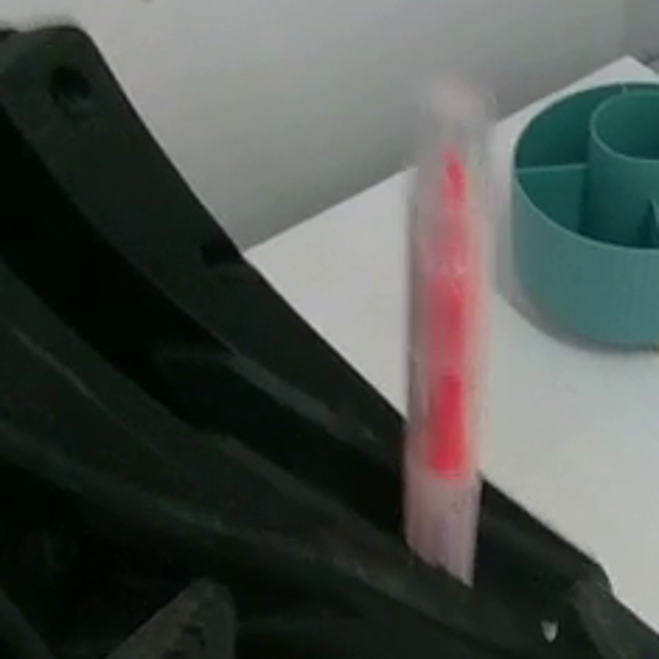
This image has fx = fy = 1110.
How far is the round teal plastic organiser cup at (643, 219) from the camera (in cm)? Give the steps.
Actual size ~ 14.7 cm
Endpoints: (643, 85), (643, 346)
Apparent size = 346 - 85 = 261 px
Depth = focal length * actual size / apparent size = 1110 * 14.7 / 261 = 62.5 cm
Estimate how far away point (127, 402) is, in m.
0.15
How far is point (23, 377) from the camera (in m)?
0.14
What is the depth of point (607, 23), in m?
0.93
